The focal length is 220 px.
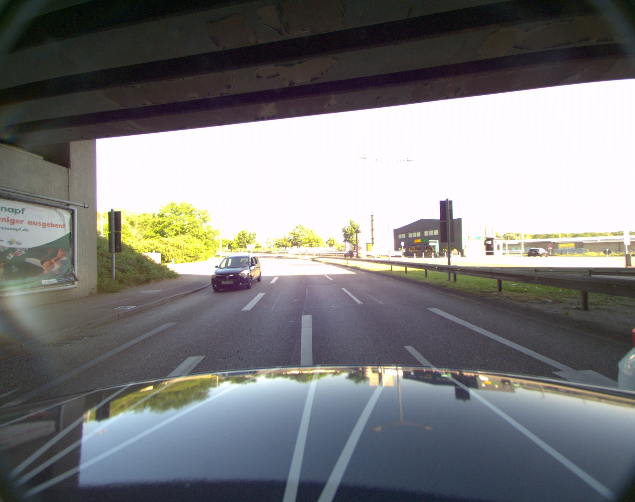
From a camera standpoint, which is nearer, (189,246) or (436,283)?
(436,283)

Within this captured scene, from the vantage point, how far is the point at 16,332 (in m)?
4.83

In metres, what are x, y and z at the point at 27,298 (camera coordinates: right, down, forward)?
(-8.26, 1.27, 6.31)

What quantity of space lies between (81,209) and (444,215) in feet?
43.6

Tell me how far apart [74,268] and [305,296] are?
26.0 ft

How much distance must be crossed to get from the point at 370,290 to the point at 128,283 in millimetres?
11074

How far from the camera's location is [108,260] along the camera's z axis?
1182 centimetres

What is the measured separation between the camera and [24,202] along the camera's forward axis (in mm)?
6425

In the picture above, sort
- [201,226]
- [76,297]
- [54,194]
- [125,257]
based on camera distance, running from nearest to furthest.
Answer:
1. [54,194]
2. [76,297]
3. [125,257]
4. [201,226]

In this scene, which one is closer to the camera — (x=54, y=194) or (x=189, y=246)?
(x=54, y=194)

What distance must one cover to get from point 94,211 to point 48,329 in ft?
17.5

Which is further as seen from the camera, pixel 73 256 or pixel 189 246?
pixel 189 246

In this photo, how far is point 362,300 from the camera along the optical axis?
7592mm

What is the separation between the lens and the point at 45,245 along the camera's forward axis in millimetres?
6797

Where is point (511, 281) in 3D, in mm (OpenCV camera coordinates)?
(5114, 736, 5913)

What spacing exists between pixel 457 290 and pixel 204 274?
20.0m

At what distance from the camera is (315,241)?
2007 inches

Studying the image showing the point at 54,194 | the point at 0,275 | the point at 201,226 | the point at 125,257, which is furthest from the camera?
the point at 201,226

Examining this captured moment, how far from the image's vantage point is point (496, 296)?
260 inches

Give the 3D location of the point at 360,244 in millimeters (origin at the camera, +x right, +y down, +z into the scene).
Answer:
(6093, -1209, 32128)

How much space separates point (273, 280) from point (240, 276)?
4.65 meters

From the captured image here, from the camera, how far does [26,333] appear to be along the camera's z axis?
15.8 feet

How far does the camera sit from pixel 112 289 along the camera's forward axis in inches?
348
